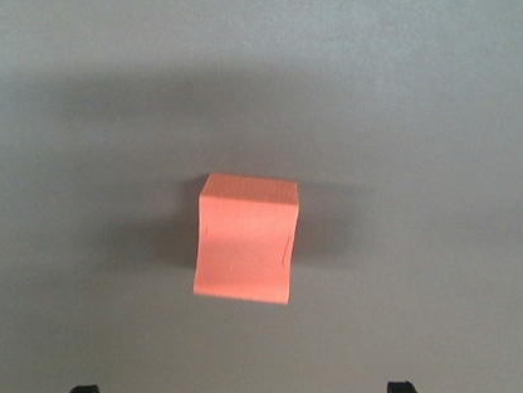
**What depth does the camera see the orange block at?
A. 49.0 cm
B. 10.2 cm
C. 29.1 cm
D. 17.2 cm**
C.

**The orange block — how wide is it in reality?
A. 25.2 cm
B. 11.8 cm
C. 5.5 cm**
C.

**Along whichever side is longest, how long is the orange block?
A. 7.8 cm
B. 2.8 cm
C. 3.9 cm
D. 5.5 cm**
A.

